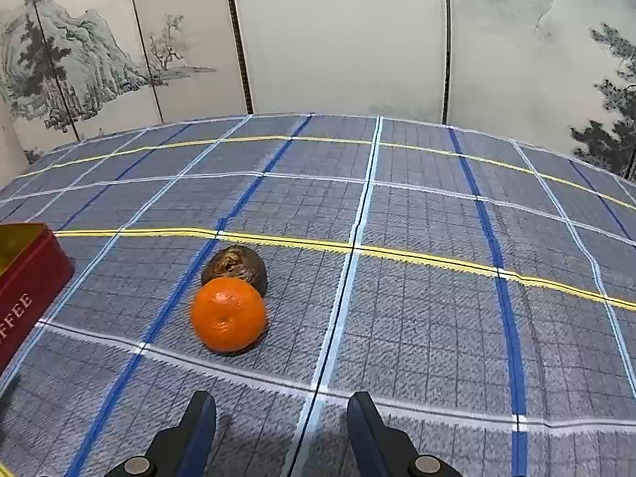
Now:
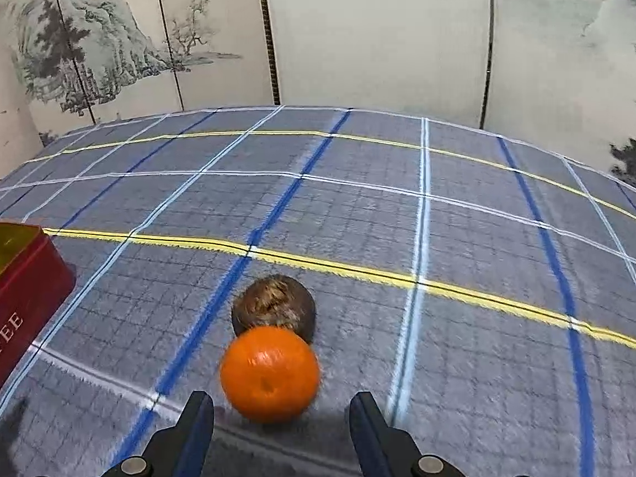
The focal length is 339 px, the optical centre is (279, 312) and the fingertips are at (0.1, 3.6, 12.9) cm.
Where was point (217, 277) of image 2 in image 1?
[191, 256]
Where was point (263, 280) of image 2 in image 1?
[224, 250]
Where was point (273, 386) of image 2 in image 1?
[228, 317]
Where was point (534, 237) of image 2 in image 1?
[470, 209]
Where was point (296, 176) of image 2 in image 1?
[258, 175]
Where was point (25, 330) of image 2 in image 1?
[33, 310]
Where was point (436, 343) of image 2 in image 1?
[368, 292]
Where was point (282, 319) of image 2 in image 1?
[237, 275]
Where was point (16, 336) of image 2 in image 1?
[26, 314]
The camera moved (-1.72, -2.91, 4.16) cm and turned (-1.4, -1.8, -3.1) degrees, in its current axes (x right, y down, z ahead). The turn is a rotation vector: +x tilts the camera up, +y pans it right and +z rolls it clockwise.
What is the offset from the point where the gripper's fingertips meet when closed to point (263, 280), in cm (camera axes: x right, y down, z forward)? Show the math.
Same point in image 1: (224, 250)
Lens distortion: small
With the camera's turn undone = (224, 250) rotated by (1.4, 1.8, 3.1) degrees = (238, 239)
Shift in y = 239 - 280 = -41 px
Pixels from centre = 239 - 312 = -73 px
Depth = (focal length × move down - pixels from centre × move ahead) / shift = (339 × (-2.91) - (-73) × 4.16) / (-41) = (-986.49 - (-303.68)) / (-41) = -682.81 / (-41) = 16.7 cm
Right of the camera = (x - centre x) × depth / focal length = (263 - 279) × 16.7 / 339 = -0.8 cm
Down from the camera = (y - centre y) × depth / focal length = (280 - 312) × 16.7 / 339 = -1.6 cm
From the fingertips = (right, down, depth) - fingertips = (-0.8, -1.6, 16.7) - (0.1, 3.6, 12.9) = (-0.9, -5.2, 3.8) cm
Between the fingers? no
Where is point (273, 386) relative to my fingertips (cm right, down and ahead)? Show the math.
Same point in image 1: (228, 317)
Lens distortion: small
With the camera's turn undone = (228, 317) rotated by (1.4, 1.8, 3.1) degrees = (239, 306)
Shift in y = 306 - 386 = -80 px
Pixels from centre = 306 - 312 = -6 px
Depth = (focal length × move down - pixels from centre × move ahead) / shift = (339 × (-2.91) - (-6) × 4.16) / (-80) = (-986.49 - (-24.96)) / (-80) = -961.53 / (-80) = 12.0 cm
Right of the camera = (x - centre x) × depth / focal length = (273 - 279) × 12.0 / 339 = -0.2 cm
Down from the camera = (y - centre y) × depth / focal length = (386 - 312) × 12.0 / 339 = 2.6 cm
From the fingertips = (right, down, depth) - fingertips = (-0.2, 2.6, 12.0) - (0.1, 3.6, 12.9) = (-0.3, -1.0, -0.9) cm
Between the fingers? maybe
